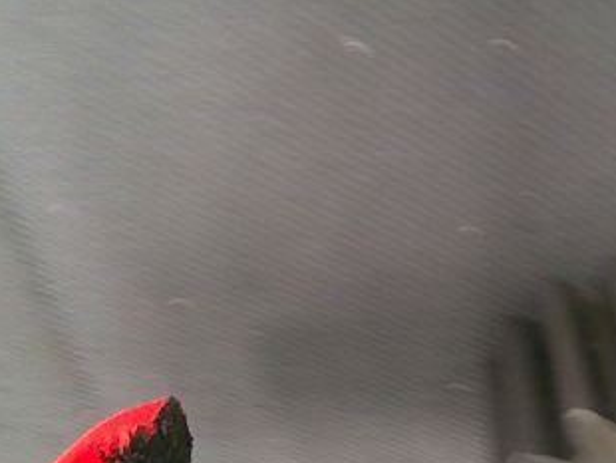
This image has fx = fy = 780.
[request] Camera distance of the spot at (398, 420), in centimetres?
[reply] About 11.2 cm from the camera.
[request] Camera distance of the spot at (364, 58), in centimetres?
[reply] About 8.4 cm from the camera.
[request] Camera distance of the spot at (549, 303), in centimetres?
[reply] About 9.5 cm from the camera.
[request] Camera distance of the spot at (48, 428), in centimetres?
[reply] About 12.0 cm from the camera.
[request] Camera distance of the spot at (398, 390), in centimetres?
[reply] About 10.8 cm from the camera.
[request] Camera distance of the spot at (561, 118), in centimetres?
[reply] About 8.4 cm from the camera.
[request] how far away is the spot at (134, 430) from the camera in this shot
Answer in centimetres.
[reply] 8.9 cm, roughly.
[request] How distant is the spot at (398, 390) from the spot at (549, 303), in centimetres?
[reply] 2.6 cm or so.
